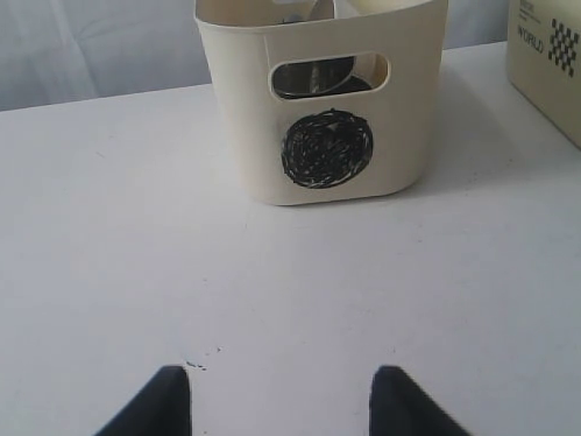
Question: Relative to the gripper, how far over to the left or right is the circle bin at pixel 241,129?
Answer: 0.9 in to the left

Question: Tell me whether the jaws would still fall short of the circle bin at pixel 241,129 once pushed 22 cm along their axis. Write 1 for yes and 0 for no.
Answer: 1

